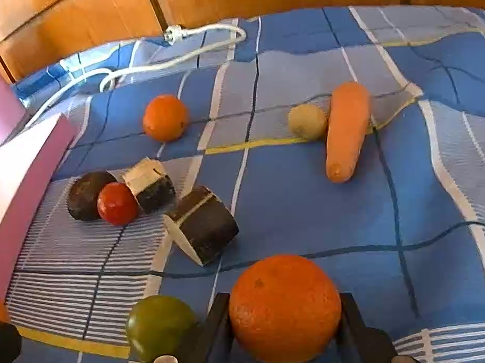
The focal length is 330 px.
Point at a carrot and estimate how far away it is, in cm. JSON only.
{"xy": [350, 99], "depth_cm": 20.7}
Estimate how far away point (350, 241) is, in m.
0.153
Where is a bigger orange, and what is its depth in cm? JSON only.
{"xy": [285, 302], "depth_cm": 9.5}
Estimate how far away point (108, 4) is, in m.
0.392
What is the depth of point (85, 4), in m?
0.383
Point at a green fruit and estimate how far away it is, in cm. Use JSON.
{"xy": [159, 321], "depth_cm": 12.0}
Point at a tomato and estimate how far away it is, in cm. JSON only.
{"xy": [118, 207], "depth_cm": 18.7}
